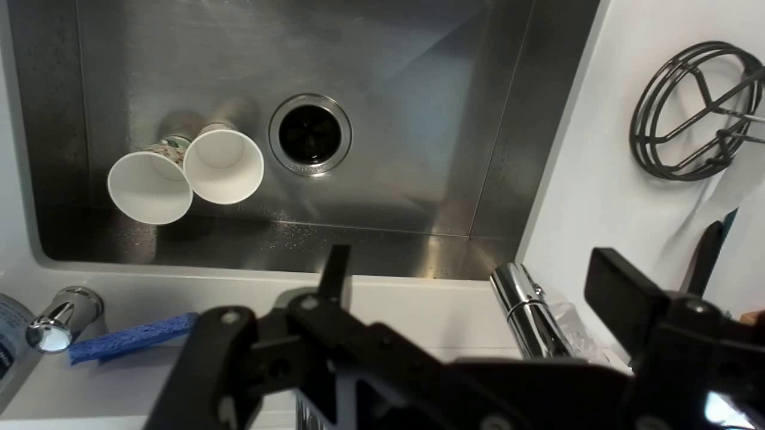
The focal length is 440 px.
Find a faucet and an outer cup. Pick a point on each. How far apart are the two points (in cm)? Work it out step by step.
Faucet: pixel (540, 338), depth ≈ 25.2 cm
Outer cup: pixel (150, 190), depth ≈ 52.0 cm
Offset in the image plane ≈ 38.2 cm
Depth offset = 52.0 - 25.2 = 26.8 cm
Straight-line distance = sqrt(offset in the image plane^2 + depth offset^2) = sqrt(38.2^2 + 26.8^2) = 46.7 cm
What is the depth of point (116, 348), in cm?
44.1
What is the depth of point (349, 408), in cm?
9.9
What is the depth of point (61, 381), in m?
0.453
